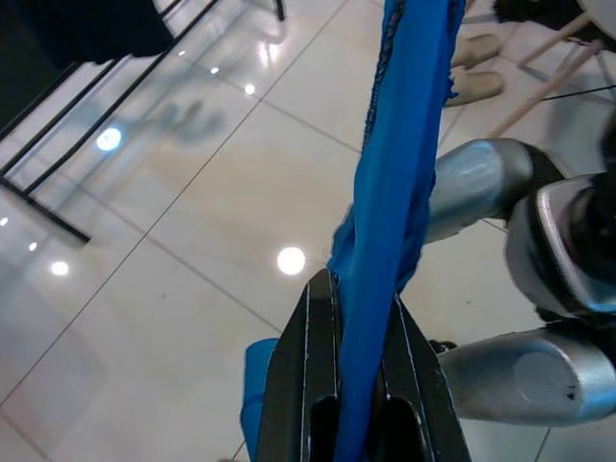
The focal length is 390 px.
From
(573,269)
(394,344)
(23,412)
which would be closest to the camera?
(394,344)

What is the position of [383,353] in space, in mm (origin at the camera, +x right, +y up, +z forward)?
(13, -22, 70)

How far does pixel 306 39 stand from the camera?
125.4 cm

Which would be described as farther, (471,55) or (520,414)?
(471,55)

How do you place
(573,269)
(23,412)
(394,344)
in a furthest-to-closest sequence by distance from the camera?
(23,412) → (573,269) → (394,344)

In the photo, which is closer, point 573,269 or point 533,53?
point 573,269

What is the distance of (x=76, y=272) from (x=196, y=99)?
1.952 ft

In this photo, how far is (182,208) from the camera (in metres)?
1.05

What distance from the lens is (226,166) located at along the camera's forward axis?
3.600 ft

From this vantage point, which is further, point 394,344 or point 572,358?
point 572,358

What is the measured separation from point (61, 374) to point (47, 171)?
0.55m

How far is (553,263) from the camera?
0.962 feet

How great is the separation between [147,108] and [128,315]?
2.025 feet

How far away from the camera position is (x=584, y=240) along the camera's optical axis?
27.6cm

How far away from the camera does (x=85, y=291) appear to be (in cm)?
97.1

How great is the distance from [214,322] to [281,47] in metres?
0.87

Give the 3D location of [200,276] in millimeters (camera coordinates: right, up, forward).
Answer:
(-280, -117, 983)

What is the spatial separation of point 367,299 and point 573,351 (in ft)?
1.08

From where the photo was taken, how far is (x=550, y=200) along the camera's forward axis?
0.30 meters

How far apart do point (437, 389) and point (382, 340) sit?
0.039 ft

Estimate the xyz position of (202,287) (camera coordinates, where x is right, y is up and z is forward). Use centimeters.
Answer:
(-27.2, -14.3, 97.3)

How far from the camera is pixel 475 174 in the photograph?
0.36 metres

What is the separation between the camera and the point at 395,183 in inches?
2.76
